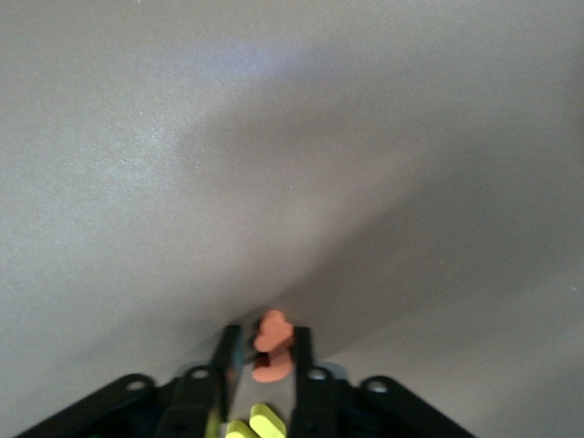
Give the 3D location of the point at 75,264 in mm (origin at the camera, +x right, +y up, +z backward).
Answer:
(-92, -18, -146)

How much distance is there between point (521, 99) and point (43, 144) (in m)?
0.189

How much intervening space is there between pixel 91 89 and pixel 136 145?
2.5 centimetres

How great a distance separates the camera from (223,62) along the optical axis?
132mm

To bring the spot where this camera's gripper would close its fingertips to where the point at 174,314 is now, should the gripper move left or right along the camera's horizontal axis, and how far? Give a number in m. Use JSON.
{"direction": "left", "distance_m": 0.041}

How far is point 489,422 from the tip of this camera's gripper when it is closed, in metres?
0.115

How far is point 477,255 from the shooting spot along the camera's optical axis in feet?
0.505

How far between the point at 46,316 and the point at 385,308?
0.148 metres

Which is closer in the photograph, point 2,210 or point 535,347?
point 2,210

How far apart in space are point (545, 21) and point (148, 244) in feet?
0.586

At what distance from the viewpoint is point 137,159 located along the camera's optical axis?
138 mm

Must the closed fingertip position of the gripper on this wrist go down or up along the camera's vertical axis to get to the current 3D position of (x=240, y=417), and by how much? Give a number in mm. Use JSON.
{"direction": "down", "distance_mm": 34}

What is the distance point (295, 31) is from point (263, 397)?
0.158 meters

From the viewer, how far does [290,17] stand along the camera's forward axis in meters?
0.129

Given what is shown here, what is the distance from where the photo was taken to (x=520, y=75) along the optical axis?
0.138m

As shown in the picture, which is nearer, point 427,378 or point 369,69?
point 369,69

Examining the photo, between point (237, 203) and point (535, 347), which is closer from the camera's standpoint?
point (237, 203)

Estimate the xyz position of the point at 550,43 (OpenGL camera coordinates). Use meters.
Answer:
(0.099, 0.069, -0.135)

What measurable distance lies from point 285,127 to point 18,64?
100 mm

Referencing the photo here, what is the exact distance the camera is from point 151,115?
0.135m

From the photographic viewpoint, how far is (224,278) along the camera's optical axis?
0.495 ft

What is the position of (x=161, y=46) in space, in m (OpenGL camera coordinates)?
(-0.049, 0.064, -0.130)

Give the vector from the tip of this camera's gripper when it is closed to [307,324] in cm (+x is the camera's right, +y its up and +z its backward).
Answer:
(1.7, 1.3, 0.6)

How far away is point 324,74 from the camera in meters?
0.134

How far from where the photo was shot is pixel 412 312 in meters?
0.158
